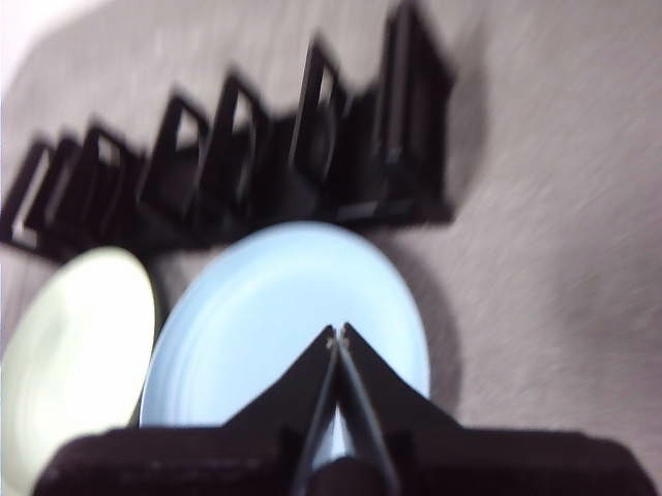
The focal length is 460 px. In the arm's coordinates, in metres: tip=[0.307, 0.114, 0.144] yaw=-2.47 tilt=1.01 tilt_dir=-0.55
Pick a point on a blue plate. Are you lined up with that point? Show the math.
Blue plate: at (289, 319)
Going straight down, the gripper lands at: (464, 421)
Gap right in the picture ≈ -0.103 m
Gap up in the picture ≈ 0.070 m
Picture right, in the arm's axes = (cos(yaw), sin(yaw)) = (cos(-2.47), sin(-2.47)) = (-0.783, -0.622)
Picture up, in the arm's axes = (-sin(yaw), cos(yaw)) = (0.622, -0.783)
Move = gap right × picture right + gap up × picture up = -0.103 × (-0.783, -0.622) + 0.070 × (0.622, -0.783) = (0.124, 0.009) m
New position = tip + move = (0.307, 0.114) + (0.124, 0.009) = (0.431, 0.123) m
Distance to move = √(0.124² + 0.009²) = 0.124 m
Lined up (within 0.02 m)? 0.124 ≥ 0.02, so no
